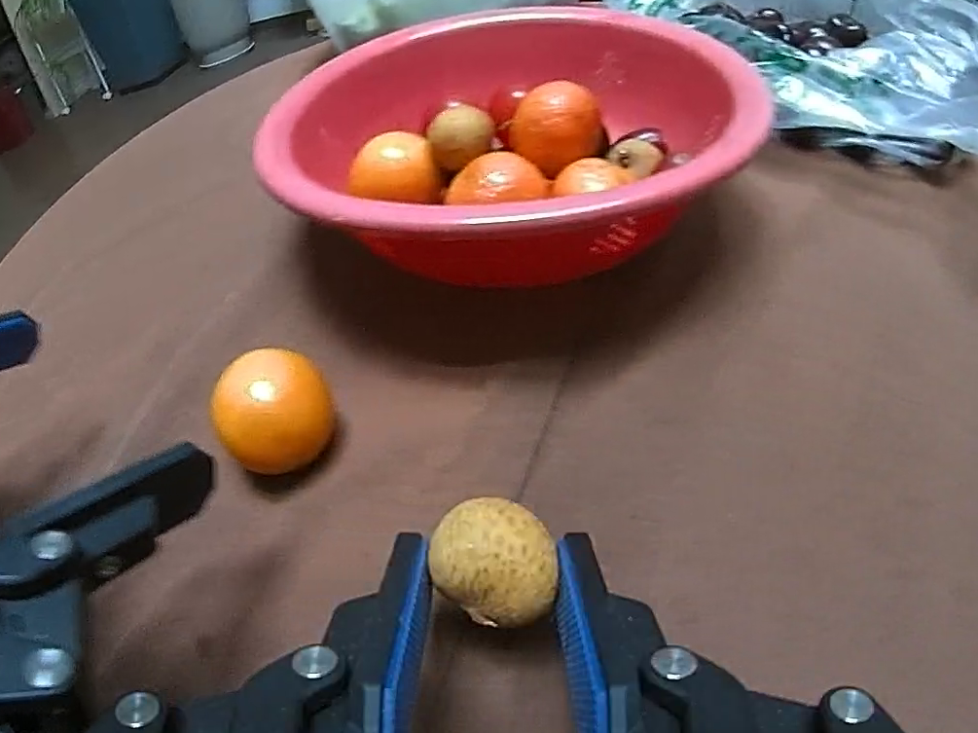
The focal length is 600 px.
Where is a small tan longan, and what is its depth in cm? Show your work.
Position in the image: (493, 560)
Endpoints: (493, 496), (493, 627)
Apparent span = 627 - 496 = 131 px
True span ~ 2.6 cm
Distance from the camera = focal length * true span / apparent span = 600 * 2.6 / 131 = 11.9 cm
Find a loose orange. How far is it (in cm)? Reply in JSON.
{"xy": [271, 409], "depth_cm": 15.5}
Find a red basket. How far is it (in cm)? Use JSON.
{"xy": [518, 256], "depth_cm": 17.2}
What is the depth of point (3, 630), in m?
0.069
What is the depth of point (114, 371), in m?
0.215
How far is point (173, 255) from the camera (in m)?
0.260
